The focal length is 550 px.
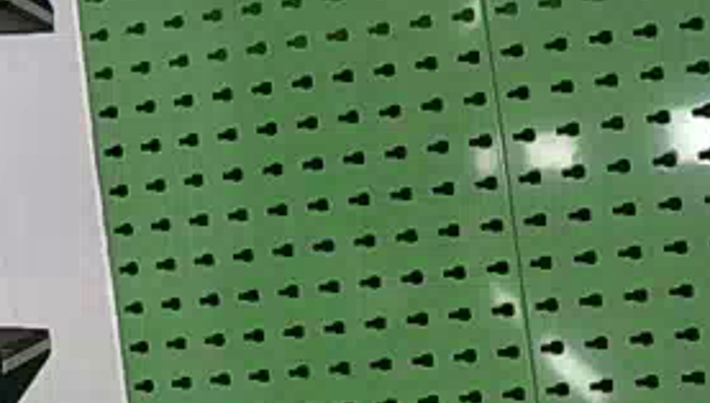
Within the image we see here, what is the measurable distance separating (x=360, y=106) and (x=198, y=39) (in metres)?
0.216

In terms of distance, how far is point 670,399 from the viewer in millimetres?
679

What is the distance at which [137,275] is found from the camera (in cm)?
67.2

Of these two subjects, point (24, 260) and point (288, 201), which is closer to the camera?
point (24, 260)

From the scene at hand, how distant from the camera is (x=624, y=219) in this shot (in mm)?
668

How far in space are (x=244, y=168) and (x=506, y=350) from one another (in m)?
0.379

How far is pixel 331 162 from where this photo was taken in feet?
2.182

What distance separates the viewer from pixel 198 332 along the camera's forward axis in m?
0.676

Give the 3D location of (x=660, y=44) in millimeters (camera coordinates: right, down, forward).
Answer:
(343, -178, 659)

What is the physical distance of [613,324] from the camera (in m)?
0.675

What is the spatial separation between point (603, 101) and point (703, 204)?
6.27 inches

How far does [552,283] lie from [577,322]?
2.08 inches

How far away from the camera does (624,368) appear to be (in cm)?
67.8

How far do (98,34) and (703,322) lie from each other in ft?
2.612

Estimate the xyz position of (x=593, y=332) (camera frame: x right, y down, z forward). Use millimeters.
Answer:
(271, 149, 675)

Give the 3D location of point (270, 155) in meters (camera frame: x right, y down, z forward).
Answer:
(-0.104, -0.056, 0.665)

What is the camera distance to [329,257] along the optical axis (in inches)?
26.40

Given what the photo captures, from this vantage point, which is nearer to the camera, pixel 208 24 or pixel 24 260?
pixel 24 260

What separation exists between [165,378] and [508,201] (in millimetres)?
471

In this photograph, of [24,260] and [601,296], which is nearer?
[24,260]

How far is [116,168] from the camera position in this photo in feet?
2.184
